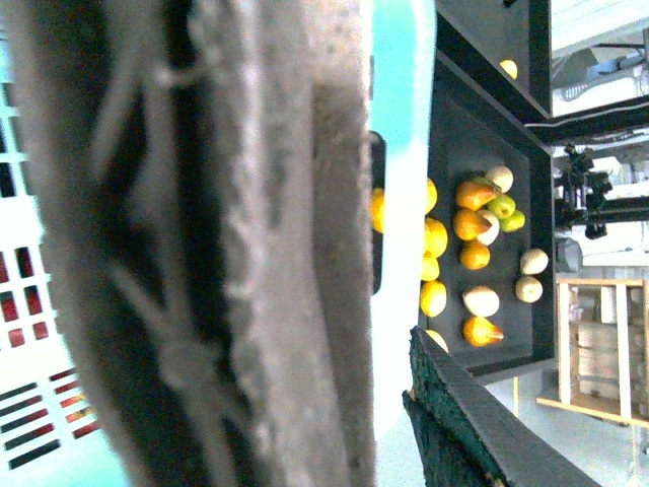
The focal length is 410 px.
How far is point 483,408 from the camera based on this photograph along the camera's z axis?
7.2 centimetres

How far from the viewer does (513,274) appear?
1085 mm

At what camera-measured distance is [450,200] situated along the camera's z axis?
915 millimetres

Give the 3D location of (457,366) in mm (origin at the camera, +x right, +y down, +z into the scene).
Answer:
(28, 25, 84)

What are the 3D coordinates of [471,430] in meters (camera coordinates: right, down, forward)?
(0.025, 0.031, 0.068)

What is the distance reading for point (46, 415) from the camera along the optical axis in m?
0.250

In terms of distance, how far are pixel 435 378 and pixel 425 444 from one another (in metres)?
0.015

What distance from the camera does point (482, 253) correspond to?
0.931 m

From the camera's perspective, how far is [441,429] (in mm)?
79

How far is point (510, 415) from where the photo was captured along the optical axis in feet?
0.231

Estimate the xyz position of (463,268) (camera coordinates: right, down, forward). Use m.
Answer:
(0.326, 0.047, 0.943)

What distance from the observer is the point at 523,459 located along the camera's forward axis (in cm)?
6.1

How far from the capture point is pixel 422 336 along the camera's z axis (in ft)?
0.310

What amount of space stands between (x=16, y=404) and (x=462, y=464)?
277 millimetres
